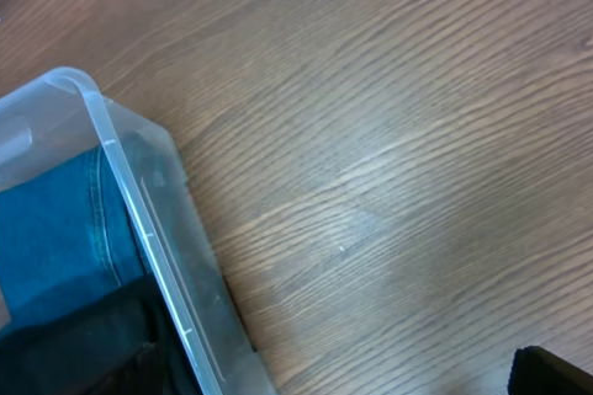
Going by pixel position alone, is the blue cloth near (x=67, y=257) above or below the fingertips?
above

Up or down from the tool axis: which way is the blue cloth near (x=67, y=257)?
down

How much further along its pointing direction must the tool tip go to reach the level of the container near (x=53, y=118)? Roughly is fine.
0.28 m

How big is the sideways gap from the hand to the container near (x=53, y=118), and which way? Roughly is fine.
0.25 m left

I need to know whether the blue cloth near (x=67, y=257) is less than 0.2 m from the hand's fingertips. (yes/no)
no

